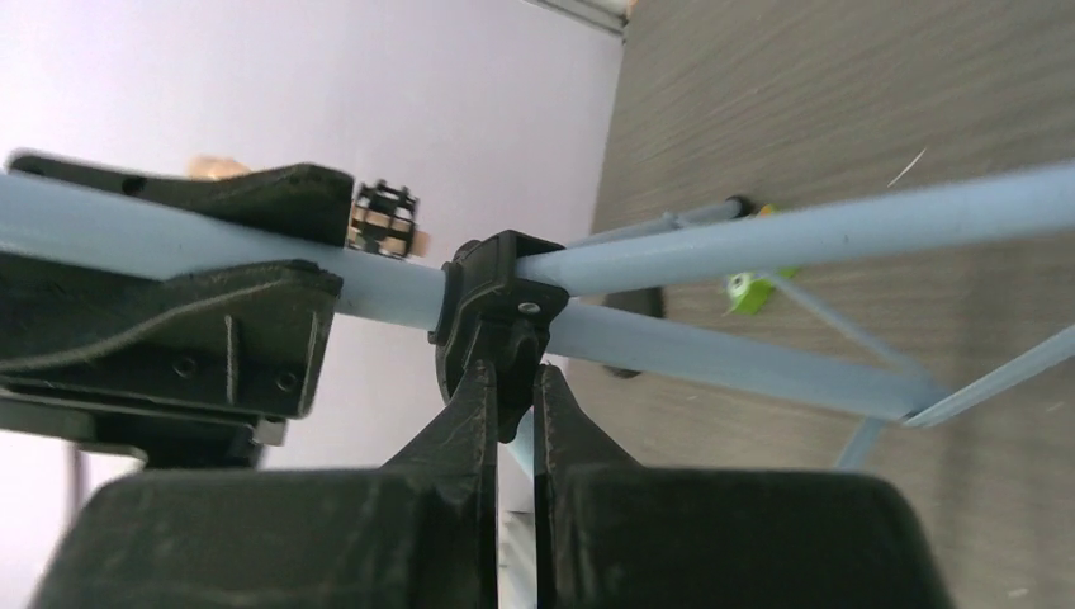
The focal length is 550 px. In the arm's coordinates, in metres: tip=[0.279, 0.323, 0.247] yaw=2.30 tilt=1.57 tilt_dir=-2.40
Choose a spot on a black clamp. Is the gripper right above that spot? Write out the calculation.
Black clamp: at (496, 298)
Spot straight below the gripper: (519, 377)
Offset right in the picture ≈ 0.013 m (measured in the arm's xy plane; from this camera angle, the point appears left of the landing spot)
Offset up in the picture ≈ 0.014 m
Picture right, in the arm's axes = (cos(yaw), sin(yaw)) = (cos(2.30), sin(2.30)) = (-0.666, 0.746)
Picture up, in the arm's axes = (-sin(yaw), cos(yaw)) = (-0.746, -0.666)
Move = offset right * picture right + offset up * picture up = 0.013 * (-0.666, 0.746) + 0.014 * (-0.746, -0.666) = (-0.019, 0.000) m
New position = tip + move = (0.279, 0.323) + (-0.019, 0.000) = (0.260, 0.323) m
Distance to move = sqrt((-0.019)^2 + 0.000^2) = 0.019 m
Lined up (within 0.02 m)? 0.019 < 0.02, so yes
